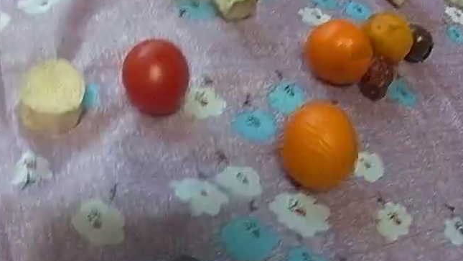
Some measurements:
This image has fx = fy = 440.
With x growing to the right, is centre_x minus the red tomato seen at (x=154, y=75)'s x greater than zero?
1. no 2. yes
2. yes
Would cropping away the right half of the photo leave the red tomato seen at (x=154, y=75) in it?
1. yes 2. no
1. yes
